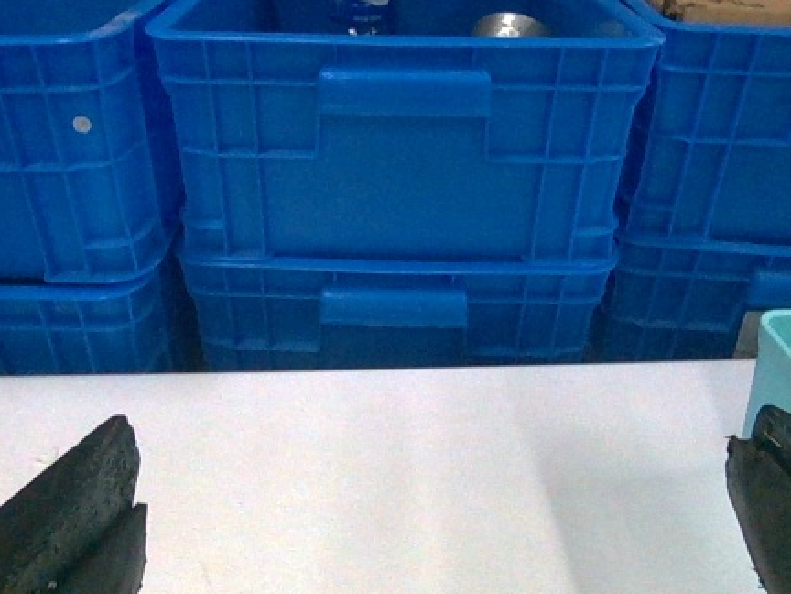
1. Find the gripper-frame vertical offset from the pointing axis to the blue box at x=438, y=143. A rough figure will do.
11 centimetres down.
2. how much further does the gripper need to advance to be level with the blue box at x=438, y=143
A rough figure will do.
37 centimetres forward.
